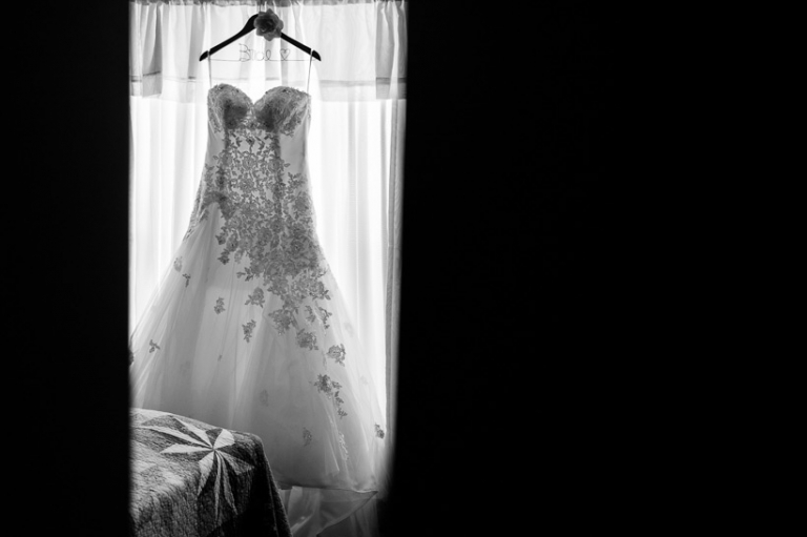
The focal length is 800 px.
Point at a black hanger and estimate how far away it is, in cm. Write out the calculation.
Position in the image: (250, 28)
Opposite edges: (205, 50), (318, 53)
Span in the image = sqrt((318 - 205)**2 + (53 - 50)**2) = 113 px
True span ~ 41.0 cm
Distance = focal length * true span / span in the image = 800 * 41.0 / 113 = 290.3 cm
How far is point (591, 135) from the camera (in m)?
1.383
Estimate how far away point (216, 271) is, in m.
2.857
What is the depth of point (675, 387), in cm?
140.0
